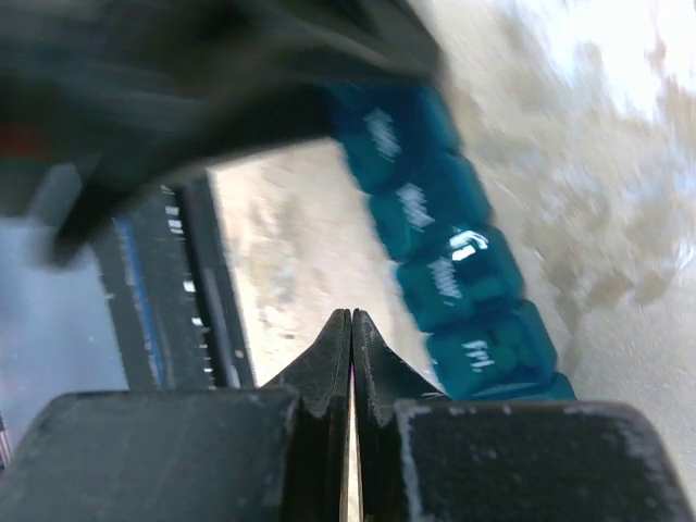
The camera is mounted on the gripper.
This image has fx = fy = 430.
### Say whether point column 255, row 265 is located less than 0.14 m from the camera that shot this.
no

### What distance separates point column 17, row 356 from the camera?
around 0.502 m

### Camera distance of point column 128, row 359?
around 0.338 m

### Is it more than 0.4 m from the camera to point column 443, row 283?
no

### So how far away from us is point column 561, row 368 in this picture?
around 0.156 m

### Camera-to-point column 614, row 196 range?
around 0.136 m

